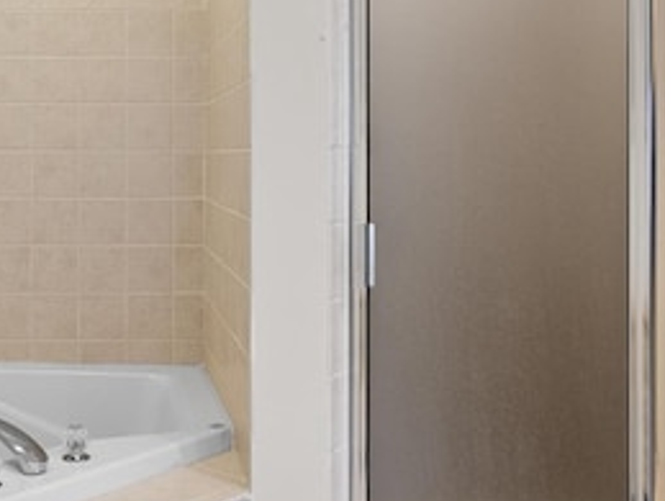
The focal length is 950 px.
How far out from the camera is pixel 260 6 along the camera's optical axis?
77.5 inches

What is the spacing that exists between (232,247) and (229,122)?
309 millimetres

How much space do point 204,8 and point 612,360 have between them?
1704mm

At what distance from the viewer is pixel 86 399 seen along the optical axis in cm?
285

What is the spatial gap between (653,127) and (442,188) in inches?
15.1

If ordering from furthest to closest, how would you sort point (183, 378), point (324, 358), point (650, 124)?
point (183, 378) > point (324, 358) > point (650, 124)

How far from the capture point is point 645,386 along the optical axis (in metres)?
1.72

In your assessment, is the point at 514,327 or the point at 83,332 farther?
the point at 83,332

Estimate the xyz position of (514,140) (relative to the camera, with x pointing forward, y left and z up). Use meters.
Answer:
(1.80, -0.32, 0.20)

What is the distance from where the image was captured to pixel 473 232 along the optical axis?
1.85 metres

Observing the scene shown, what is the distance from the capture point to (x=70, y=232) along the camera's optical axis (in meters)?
2.92

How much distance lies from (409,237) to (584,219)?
33 cm

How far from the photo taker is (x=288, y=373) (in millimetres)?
2011

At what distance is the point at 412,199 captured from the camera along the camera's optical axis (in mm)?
1911

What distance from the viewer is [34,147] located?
2.87 metres

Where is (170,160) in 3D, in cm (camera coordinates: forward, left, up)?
(296, 51, 28)

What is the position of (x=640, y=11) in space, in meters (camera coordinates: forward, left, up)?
(1.65, -0.50, 0.40)

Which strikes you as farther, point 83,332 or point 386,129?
point 83,332

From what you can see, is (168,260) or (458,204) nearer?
(458,204)

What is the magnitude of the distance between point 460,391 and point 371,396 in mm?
188

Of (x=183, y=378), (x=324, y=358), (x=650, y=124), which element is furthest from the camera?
(x=183, y=378)

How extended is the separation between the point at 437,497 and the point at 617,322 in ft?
1.61

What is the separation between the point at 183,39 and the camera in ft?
9.60
